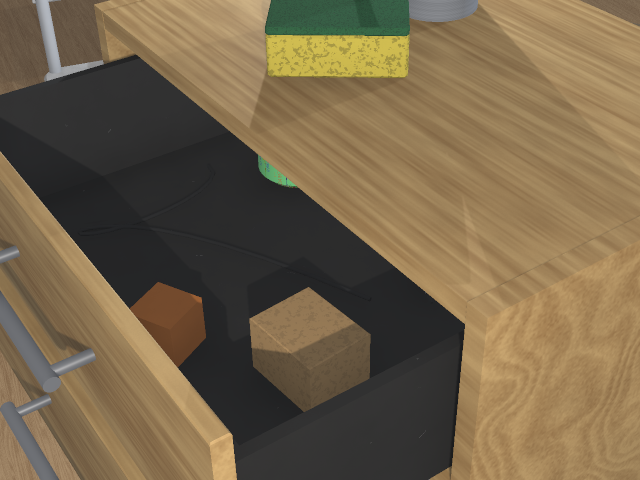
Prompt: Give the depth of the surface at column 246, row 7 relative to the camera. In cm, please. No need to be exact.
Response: 80 cm.

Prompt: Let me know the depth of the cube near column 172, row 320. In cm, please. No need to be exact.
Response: 65 cm.

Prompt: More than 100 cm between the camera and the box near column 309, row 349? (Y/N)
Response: N.

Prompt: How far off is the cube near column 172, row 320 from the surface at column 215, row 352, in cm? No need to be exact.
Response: 4 cm.

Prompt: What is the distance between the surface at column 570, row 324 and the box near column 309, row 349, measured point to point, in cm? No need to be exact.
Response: 16 cm.

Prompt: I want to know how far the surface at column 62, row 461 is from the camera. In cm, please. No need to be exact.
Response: 196 cm.

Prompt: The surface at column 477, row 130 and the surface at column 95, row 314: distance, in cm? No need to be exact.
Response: 27 cm.

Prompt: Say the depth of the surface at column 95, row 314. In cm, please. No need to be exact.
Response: 55 cm.

